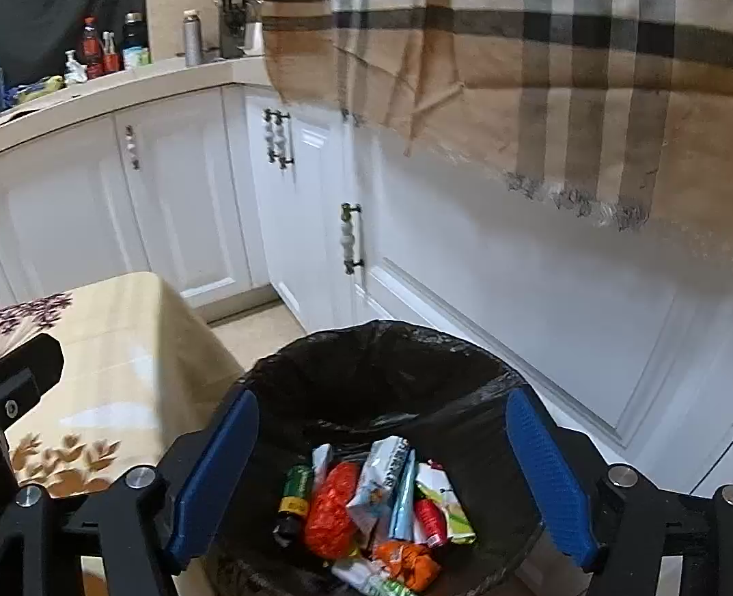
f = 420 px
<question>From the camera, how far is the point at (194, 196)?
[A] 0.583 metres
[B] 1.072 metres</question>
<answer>B</answer>
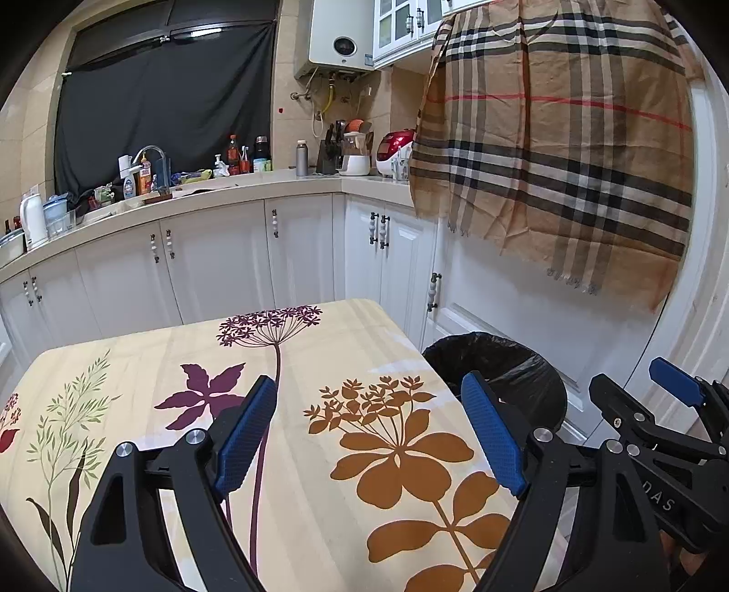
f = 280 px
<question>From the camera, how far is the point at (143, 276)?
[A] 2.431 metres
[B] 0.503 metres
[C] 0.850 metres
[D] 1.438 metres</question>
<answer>C</answer>
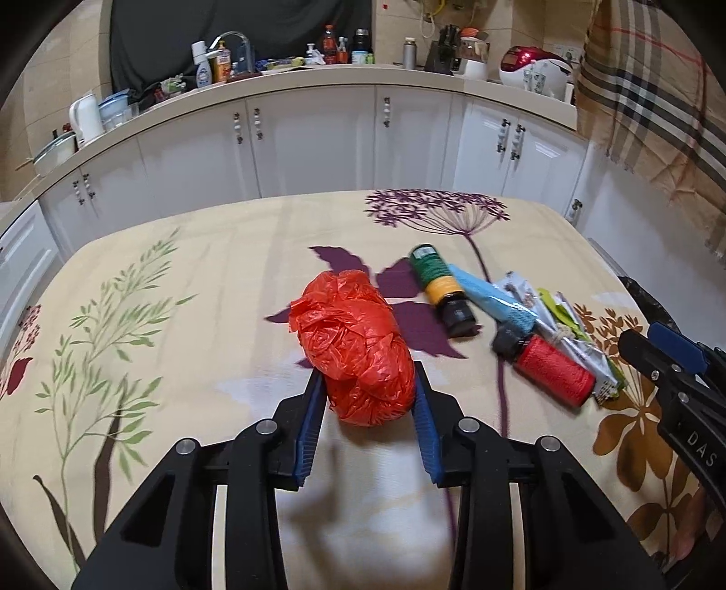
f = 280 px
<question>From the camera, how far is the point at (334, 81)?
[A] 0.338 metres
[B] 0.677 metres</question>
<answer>B</answer>
